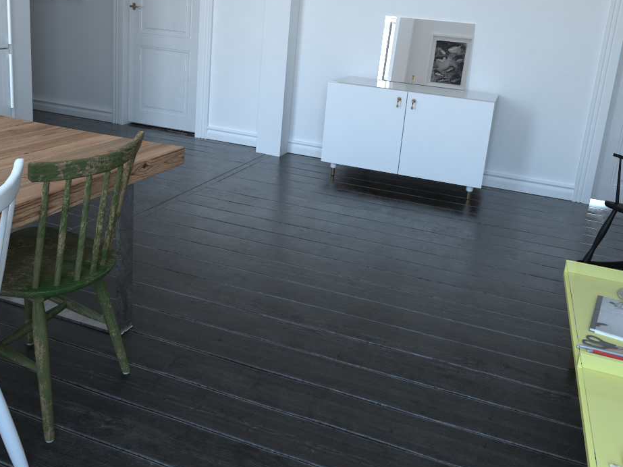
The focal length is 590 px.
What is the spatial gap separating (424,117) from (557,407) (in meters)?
2.48

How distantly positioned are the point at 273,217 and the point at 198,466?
79.8 inches

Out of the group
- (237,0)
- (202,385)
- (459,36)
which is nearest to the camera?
(202,385)

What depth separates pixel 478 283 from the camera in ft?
9.81

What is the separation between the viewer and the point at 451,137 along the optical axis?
413 cm

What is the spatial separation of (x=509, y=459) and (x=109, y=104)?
16.4ft

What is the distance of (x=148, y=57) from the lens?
5.45m

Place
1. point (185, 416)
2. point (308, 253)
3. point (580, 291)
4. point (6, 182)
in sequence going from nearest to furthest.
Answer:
point (6, 182) → point (185, 416) → point (308, 253) → point (580, 291)

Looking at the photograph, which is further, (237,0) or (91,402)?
(237,0)

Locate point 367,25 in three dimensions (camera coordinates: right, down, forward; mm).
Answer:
(451, -1670, 4617)

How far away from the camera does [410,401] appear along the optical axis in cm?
208

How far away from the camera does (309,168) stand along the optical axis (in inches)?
187

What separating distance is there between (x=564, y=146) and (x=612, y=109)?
0.42m

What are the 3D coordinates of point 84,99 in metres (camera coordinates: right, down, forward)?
(-2.25, -1.32, 5.78)

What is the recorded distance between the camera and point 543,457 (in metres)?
1.88

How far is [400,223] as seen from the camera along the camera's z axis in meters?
3.71

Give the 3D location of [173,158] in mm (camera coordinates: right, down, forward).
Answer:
(-486, -262, 2076)

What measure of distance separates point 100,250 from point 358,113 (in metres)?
2.76

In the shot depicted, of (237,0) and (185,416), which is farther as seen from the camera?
(237,0)

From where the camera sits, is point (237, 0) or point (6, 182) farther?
point (237, 0)

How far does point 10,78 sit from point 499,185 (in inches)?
143

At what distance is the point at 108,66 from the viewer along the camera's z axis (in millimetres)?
5567

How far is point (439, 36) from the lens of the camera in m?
4.44
